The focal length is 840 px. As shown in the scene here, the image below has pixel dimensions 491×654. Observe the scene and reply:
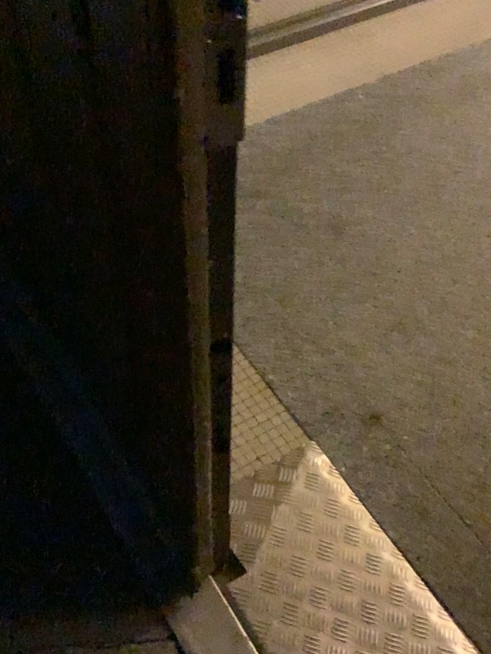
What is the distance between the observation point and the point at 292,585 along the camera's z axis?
140 centimetres

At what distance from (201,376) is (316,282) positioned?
3.20 ft

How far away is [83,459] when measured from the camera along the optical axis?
151 centimetres

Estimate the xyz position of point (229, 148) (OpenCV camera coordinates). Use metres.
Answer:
(-0.01, -0.16, 0.74)

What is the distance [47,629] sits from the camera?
4.34 ft

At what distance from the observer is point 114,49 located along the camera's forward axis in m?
0.71

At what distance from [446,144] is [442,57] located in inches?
16.8

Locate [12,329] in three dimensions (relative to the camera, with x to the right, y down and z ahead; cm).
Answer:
(-47, 1, 170)

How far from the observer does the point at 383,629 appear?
1.37m

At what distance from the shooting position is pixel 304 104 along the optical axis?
231 cm

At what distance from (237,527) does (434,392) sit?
0.51 m

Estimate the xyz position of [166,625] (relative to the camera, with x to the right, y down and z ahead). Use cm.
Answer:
(-12, 47, 132)

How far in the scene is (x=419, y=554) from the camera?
4.82ft

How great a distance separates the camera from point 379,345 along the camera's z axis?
178cm

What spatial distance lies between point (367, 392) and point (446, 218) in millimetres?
576

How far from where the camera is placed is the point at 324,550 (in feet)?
4.77

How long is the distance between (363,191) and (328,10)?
2.94 feet
